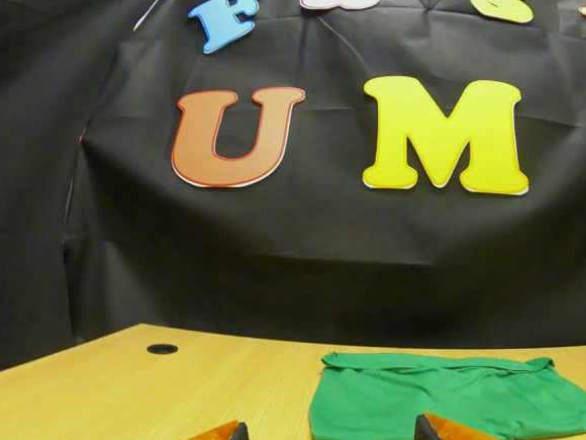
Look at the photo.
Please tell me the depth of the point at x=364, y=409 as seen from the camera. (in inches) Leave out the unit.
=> 10.7
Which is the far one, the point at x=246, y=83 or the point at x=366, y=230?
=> point at x=246, y=83
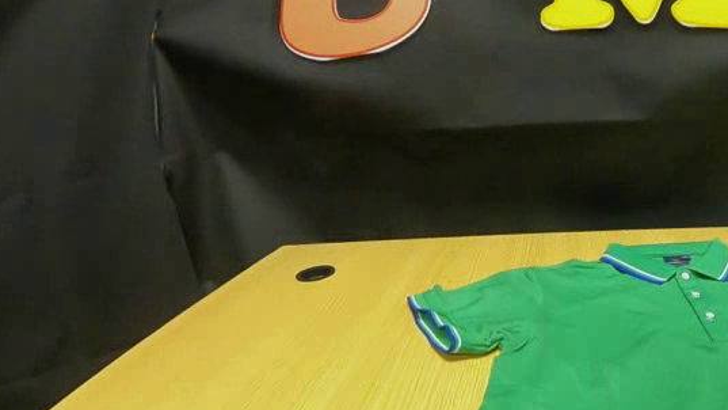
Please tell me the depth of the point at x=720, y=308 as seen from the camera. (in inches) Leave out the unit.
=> 10.3
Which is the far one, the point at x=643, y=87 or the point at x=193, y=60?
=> point at x=193, y=60
